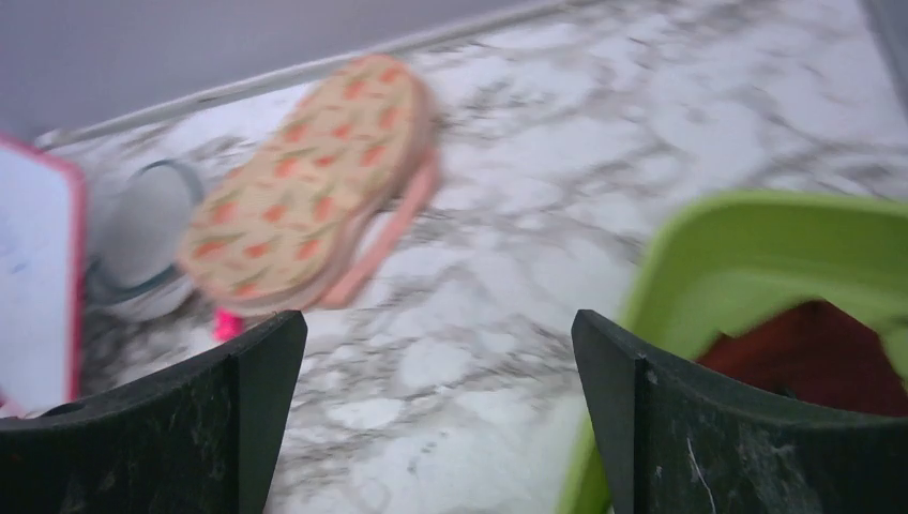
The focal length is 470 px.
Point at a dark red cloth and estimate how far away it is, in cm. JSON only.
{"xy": [825, 348], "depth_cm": 25.6}
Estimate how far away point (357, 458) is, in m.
0.395
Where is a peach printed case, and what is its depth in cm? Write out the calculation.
Pixel: (311, 187)
Opposite edges: (217, 311), (431, 94)
Apparent size = sqrt((431 - 217)^2 + (311 - 94)^2) = 305 px
Physical size ≈ 31.5 cm
Depth = focal length * physical size / apparent size = 470 * 31.5 / 305 = 48.5 cm
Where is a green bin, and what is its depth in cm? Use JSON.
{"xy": [750, 242], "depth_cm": 31.9}
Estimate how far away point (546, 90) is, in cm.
46.9
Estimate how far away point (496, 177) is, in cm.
45.1
